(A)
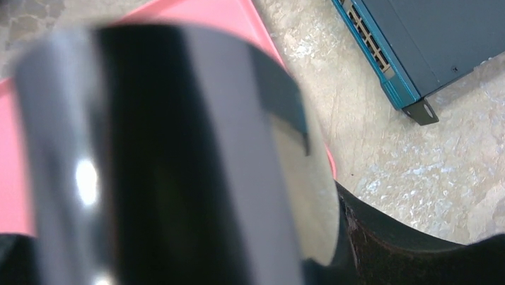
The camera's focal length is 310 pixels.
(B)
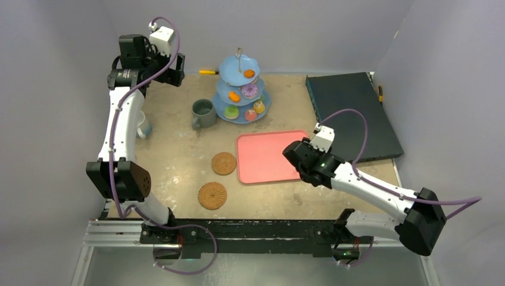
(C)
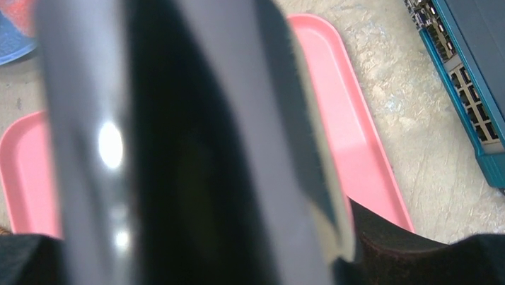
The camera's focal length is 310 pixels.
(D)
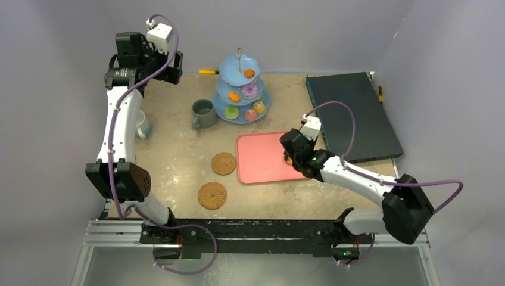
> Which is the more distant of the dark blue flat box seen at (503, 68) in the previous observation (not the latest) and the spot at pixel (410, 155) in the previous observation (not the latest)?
Looks like the spot at pixel (410, 155) in the previous observation (not the latest).
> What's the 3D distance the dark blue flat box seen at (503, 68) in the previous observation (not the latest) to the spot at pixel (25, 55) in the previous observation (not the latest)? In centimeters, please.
38.8cm
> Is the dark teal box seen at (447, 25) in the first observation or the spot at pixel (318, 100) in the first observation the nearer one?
The dark teal box seen at (447, 25) in the first observation.
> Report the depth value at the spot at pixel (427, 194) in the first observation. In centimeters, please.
About 24.5cm from the camera.
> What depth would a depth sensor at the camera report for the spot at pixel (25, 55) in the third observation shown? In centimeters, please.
It's about 29.7cm away.
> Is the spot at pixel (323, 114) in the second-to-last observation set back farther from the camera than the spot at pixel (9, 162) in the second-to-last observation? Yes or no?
no
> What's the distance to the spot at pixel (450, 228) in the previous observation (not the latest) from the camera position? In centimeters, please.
It's 21.9cm away.
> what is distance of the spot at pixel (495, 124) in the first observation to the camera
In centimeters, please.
Looks like 24.3cm.
